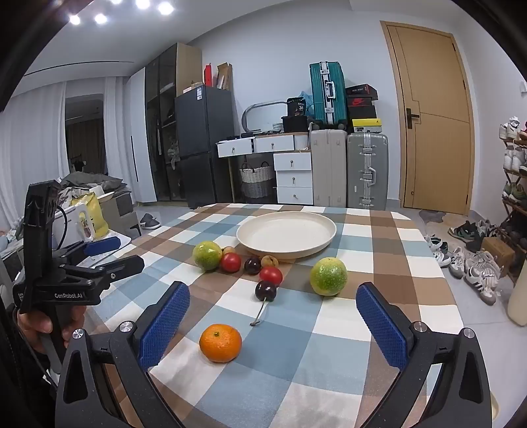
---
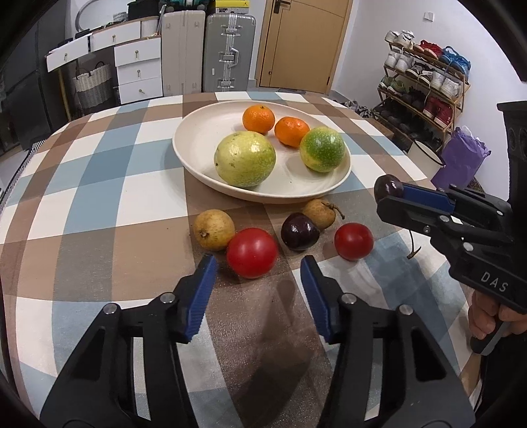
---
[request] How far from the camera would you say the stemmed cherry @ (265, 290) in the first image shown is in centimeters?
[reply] Its depth is about 24.2cm.
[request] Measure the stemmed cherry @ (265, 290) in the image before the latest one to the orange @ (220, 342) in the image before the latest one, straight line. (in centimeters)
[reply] Somewhere around 9.7cm.
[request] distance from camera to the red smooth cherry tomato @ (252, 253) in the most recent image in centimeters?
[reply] 11.5cm.
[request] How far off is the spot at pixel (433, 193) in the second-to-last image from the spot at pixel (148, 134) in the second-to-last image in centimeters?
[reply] Around 377.2cm, point to point.
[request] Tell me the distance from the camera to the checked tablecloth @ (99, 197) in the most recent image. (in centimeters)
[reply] Somewhere near 15.4cm.
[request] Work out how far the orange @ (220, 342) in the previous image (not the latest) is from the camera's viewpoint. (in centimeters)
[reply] Looks like 15.6cm.
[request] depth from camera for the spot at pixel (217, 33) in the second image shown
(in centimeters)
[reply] About 97.2cm from the camera.
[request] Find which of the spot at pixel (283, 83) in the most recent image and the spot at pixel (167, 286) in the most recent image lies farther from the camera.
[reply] The spot at pixel (283, 83) in the most recent image is further away.
